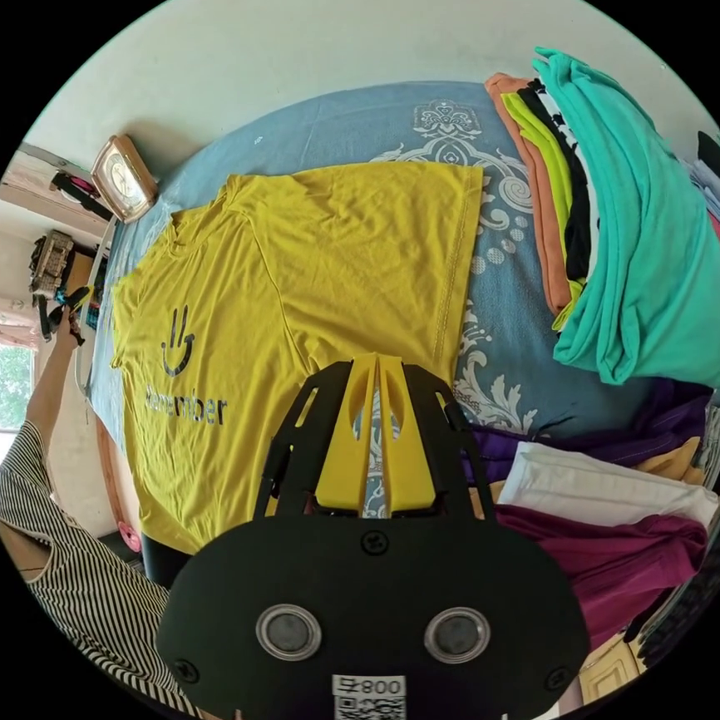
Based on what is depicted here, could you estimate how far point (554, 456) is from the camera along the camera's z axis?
138 millimetres

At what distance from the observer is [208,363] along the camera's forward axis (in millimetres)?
341

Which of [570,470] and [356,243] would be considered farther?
[356,243]

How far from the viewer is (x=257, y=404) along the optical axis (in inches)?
11.56

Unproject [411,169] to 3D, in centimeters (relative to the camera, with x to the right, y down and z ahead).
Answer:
(6.7, -26.4, 25.5)

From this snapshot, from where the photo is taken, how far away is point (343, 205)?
28.1 centimetres

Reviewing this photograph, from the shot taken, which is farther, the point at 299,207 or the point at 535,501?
the point at 299,207

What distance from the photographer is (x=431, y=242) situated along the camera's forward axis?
24.0cm

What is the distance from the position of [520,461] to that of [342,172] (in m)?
0.421

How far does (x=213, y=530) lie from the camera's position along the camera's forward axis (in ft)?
1.041

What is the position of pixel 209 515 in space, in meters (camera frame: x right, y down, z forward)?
(-0.284, 0.283, 0.325)

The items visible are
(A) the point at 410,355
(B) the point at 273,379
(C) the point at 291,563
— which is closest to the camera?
(C) the point at 291,563

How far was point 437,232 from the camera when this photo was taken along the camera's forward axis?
239mm

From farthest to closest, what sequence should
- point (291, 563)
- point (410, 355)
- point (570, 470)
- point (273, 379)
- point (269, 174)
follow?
point (269, 174), point (273, 379), point (410, 355), point (570, 470), point (291, 563)

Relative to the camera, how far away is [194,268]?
38.5 cm

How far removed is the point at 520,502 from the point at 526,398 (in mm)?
106

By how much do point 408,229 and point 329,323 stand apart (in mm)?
147

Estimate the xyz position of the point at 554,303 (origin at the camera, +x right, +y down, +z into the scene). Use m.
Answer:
(0.184, -0.056, 0.171)

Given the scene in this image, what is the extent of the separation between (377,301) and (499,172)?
25.3 cm

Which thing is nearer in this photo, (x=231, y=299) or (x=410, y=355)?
(x=410, y=355)

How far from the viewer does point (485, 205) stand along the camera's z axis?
225 millimetres

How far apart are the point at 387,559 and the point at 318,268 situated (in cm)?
29.7

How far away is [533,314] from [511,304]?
2.6 centimetres
